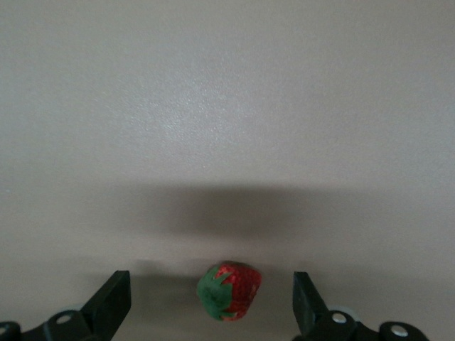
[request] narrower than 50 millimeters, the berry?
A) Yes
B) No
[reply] A)
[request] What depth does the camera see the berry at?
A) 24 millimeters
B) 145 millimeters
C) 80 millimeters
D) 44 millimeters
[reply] B)
